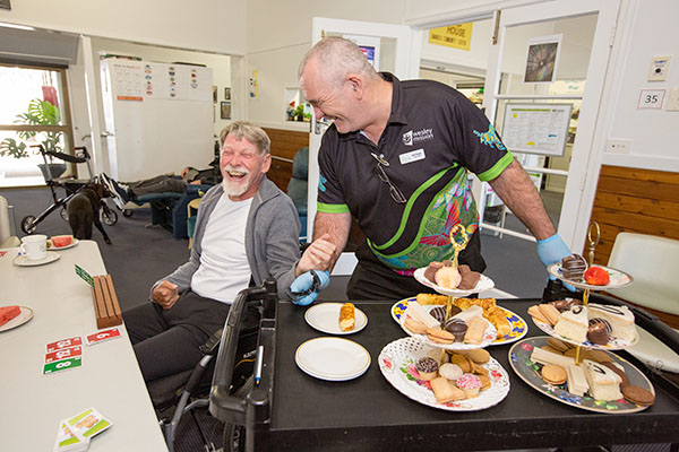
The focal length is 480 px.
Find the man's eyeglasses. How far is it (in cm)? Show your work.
Position in the image: (388, 181)
Edges: (372, 153), (402, 203)
Span in the image = sqrt((402 - 372)^2 + (203 - 153)^2) = 58 px
Physical span: about 15.3 cm
Distance from the camera = focal length * physical span / span in the image = 480 * 15.3 / 58 = 126.6 cm
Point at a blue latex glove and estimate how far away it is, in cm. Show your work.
Position in the image: (553, 253)
Edges: (547, 237), (570, 290)
Span in the image = sqrt((570 - 547)^2 + (290 - 237)^2) = 58 px
Physical span: about 13.3 cm
Distance from the camera = focal length * physical span / span in the image = 480 * 13.3 / 58 = 110.1 cm
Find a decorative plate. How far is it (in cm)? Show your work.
Position in the image: (563, 389)
Edges: (509, 361), (647, 407)
Span in the image = sqrt((647 - 509)^2 + (407 - 361)^2) = 145 px
Physical span: about 25.0 cm
Distance from the camera = focal length * physical span / span in the image = 480 * 25.0 / 145 = 82.8 cm
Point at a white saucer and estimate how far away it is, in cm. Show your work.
Position in the image: (333, 358)
Edges: (294, 355), (369, 362)
Span in the image = sqrt((369 - 294)^2 + (362 - 355)^2) = 75 px
Physical span: about 13.2 cm
Distance from the camera = focal length * physical span / span in the image = 480 * 13.2 / 75 = 84.5 cm
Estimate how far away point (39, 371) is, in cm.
102.7
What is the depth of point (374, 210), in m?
1.299
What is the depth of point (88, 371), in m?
1.034
